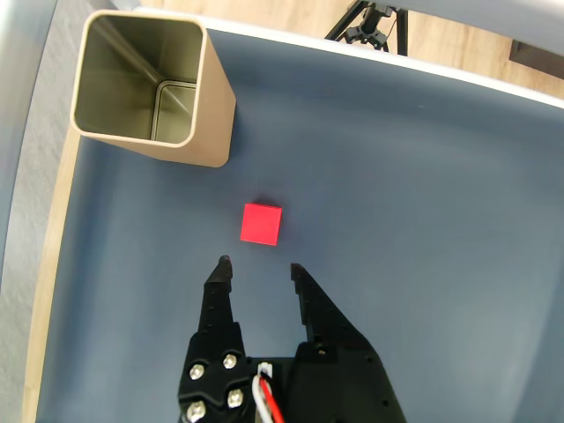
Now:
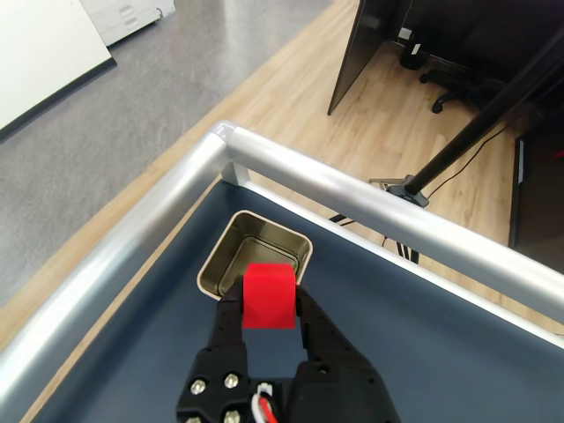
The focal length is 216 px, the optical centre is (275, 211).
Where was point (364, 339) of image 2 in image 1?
[342, 173]
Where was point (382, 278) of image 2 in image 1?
[353, 96]
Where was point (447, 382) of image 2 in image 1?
[448, 192]
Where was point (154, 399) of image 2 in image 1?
[140, 290]
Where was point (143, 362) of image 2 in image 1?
[115, 261]
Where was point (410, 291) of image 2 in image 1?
[390, 101]
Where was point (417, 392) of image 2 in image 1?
[413, 211]
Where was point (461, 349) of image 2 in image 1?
[462, 151]
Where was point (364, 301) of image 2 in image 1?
[334, 131]
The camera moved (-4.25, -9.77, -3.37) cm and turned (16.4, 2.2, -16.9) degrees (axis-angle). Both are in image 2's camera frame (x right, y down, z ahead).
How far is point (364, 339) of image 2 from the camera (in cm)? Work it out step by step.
Match in image 1: (342, 173)
Lens distortion: small
Corrected for the turn = (342, 173) rotated by (-16.4, -2.2, 16.9) degrees = (332, 254)
Shift in y = 254 - 339 = -85 px
Pixels from centre = 254 - 211 = 43 px
Depth = (focal length * move down - pixels from centre * move ahead) / shift = (216 * (-9.77) - 43 * (-3.37)) / (-85) = (-2110.32 - (-144.91)) / (-85) = -1965.41 / (-85) = 23.1 cm
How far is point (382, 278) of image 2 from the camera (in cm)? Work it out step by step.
Match in image 1: (353, 96)
Lens distortion: small
Corrected for the turn = (353, 96) rotated by (-16.4, -2.2, 16.9) degrees = (356, 190)
Shift in y = 190 - 278 = -88 px
Pixels from centre = 190 - 211 = -21 px
Depth = (focal length * move down - pixels from centre * move ahead) / shift = (216 * (-9.77) - (-21) * (-3.37)) / (-88) = (-2110.32 - 70.77) / (-88) = -2181.09 / (-88) = 24.8 cm
